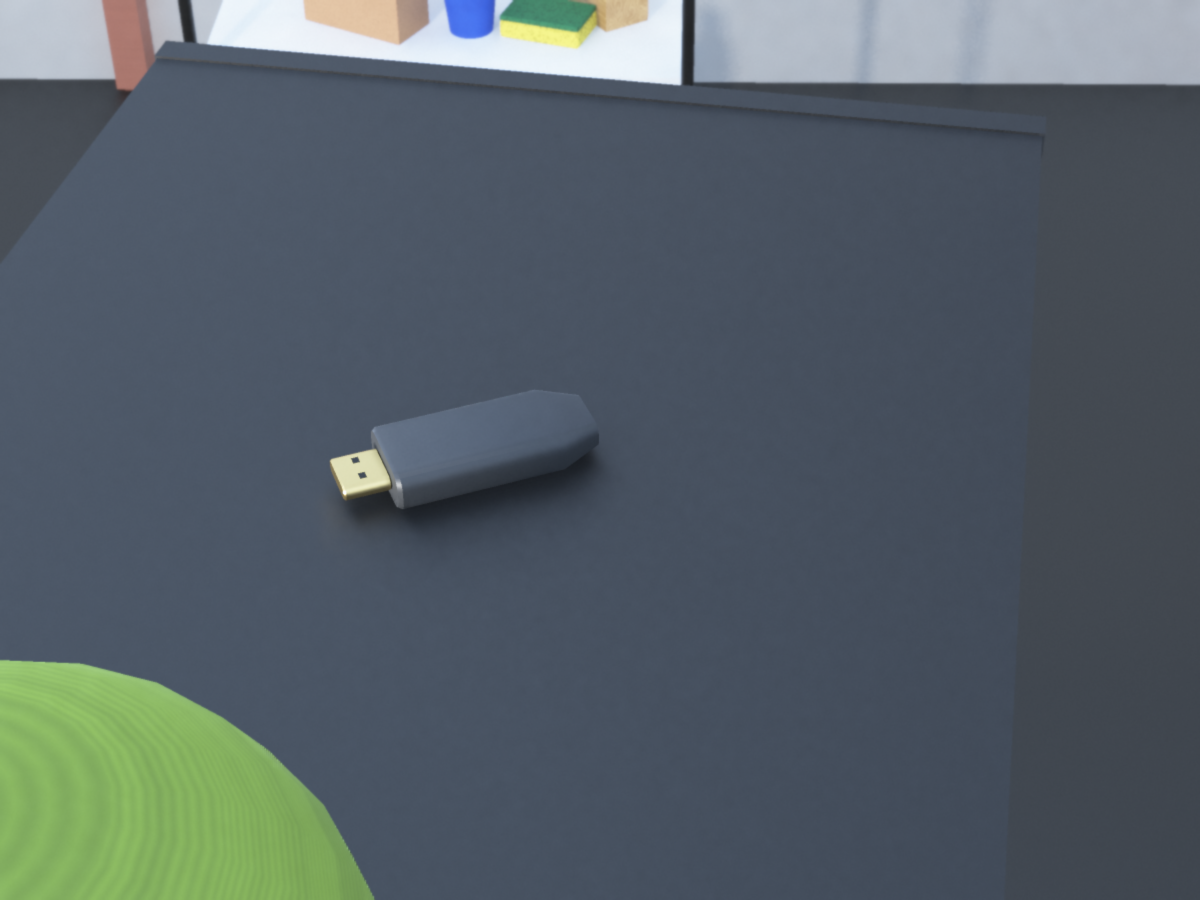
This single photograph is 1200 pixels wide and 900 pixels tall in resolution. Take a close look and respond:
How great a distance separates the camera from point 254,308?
12.95 inches

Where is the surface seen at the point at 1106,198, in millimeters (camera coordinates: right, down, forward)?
(715, -355, 2889)

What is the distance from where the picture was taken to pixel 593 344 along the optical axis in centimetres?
32.1

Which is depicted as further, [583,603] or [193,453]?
[193,453]

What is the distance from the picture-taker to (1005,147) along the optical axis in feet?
1.203

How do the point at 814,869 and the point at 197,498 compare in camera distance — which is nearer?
the point at 814,869

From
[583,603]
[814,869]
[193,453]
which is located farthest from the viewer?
[193,453]

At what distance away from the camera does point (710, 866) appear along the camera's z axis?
0.239 meters

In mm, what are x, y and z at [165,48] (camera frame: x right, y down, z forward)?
(-84, -78, 398)

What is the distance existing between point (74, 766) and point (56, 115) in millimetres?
3082

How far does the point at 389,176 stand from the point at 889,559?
0.128m

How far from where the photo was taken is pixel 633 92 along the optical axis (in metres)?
0.383

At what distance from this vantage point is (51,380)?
31.4 centimetres

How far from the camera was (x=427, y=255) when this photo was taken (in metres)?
0.341

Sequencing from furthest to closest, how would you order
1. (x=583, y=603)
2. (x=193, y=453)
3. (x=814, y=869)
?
(x=193, y=453)
(x=583, y=603)
(x=814, y=869)

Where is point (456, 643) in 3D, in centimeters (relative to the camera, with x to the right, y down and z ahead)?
(-1.9, 2.5, 26.8)

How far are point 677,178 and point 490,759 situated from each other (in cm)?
14.0

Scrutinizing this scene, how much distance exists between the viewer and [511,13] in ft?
7.157

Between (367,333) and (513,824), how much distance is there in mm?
105

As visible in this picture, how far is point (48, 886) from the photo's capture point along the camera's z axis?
6.07 inches

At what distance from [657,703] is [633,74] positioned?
75.43 inches

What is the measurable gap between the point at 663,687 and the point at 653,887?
0.032m
